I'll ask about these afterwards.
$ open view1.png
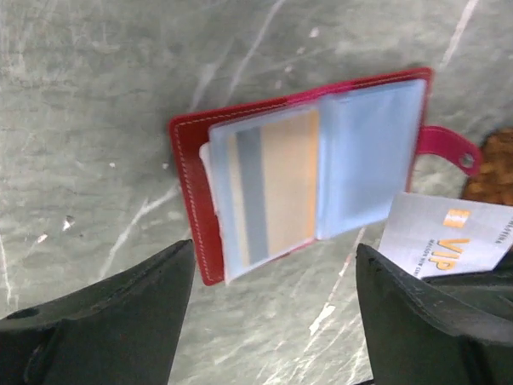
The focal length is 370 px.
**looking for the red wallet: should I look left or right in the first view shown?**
right

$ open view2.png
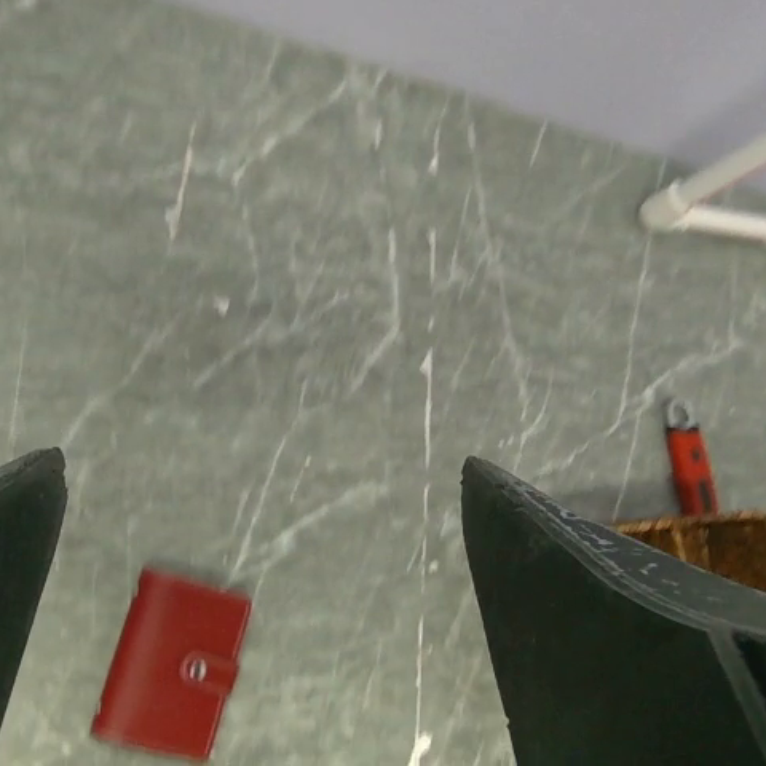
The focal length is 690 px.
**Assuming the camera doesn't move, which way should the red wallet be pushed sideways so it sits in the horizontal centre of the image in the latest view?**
right

